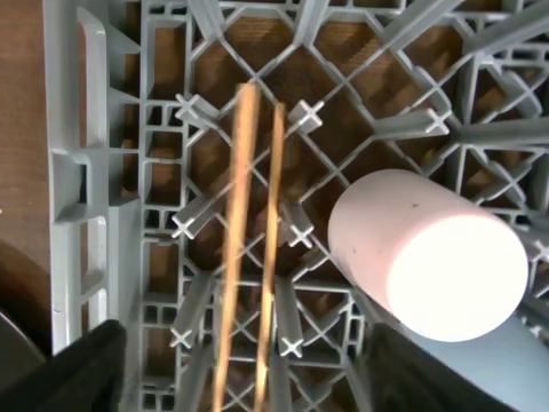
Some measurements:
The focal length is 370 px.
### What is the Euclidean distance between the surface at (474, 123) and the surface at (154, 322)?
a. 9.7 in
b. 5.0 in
a

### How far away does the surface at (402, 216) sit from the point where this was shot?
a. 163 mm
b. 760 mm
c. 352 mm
a

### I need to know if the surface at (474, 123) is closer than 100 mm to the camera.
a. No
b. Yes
a

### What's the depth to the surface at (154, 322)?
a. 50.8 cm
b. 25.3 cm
b

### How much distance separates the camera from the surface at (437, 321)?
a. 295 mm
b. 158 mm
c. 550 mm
b

